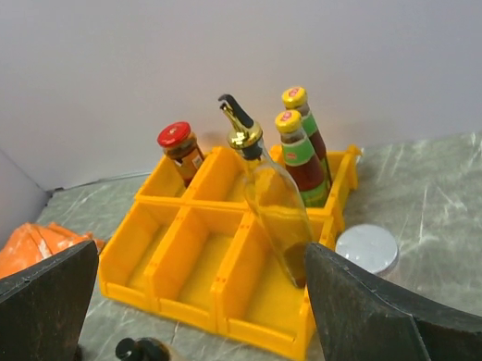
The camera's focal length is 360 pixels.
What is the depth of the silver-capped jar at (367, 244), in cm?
33.0
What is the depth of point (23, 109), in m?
0.785
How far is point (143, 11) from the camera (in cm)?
55.7
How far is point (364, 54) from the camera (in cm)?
52.4
